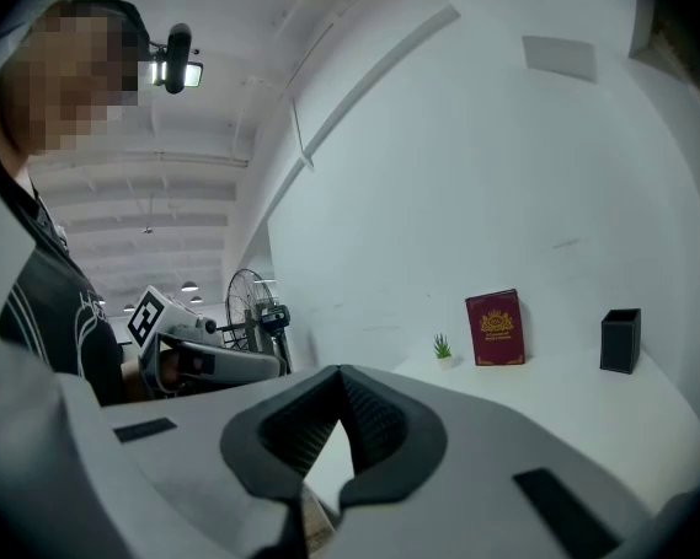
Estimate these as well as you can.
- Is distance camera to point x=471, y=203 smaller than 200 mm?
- nope
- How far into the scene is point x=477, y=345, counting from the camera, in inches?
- 19.8 in
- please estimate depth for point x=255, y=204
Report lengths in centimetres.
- 189.3 cm
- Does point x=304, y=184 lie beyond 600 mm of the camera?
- yep
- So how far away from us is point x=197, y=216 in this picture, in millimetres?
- 2982 mm
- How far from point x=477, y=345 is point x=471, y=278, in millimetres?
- 213 mm
